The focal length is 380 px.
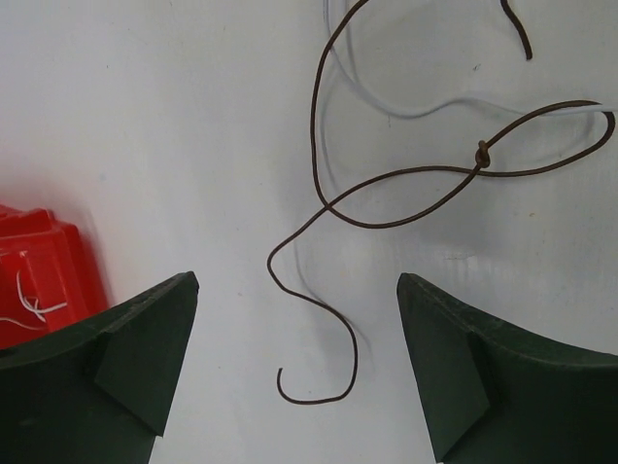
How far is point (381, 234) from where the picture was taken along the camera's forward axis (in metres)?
0.174

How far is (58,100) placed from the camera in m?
0.251

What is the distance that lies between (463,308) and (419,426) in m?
0.135

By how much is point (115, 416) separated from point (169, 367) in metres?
0.033

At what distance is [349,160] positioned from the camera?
0.168 metres

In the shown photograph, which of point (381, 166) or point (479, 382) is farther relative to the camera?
point (381, 166)

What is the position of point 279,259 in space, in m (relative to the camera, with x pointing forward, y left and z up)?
(0.209, 0.016, -0.015)

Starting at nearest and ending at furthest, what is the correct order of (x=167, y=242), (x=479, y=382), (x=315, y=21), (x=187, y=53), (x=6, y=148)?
1. (x=479, y=382)
2. (x=315, y=21)
3. (x=187, y=53)
4. (x=167, y=242)
5. (x=6, y=148)

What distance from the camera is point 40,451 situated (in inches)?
2.68

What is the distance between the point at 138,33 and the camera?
0.198 metres

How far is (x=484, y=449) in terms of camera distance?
0.259 ft

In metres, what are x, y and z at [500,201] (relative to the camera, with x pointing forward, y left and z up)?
(0.144, -0.073, 0.011)

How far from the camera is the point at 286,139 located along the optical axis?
0.588 ft

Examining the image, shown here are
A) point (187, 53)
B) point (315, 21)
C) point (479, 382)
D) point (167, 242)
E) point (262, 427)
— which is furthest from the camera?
point (262, 427)

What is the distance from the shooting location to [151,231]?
0.255 m

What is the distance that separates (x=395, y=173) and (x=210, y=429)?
27.7cm

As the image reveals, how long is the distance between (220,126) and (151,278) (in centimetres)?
13.8

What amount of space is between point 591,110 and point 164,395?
0.163 metres

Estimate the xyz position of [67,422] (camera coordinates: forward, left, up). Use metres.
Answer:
(0.072, 0.046, -0.036)

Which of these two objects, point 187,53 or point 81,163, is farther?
point 81,163

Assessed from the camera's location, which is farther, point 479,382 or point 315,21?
point 315,21

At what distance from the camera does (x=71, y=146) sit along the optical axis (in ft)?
0.864

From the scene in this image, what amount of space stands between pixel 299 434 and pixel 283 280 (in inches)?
4.82
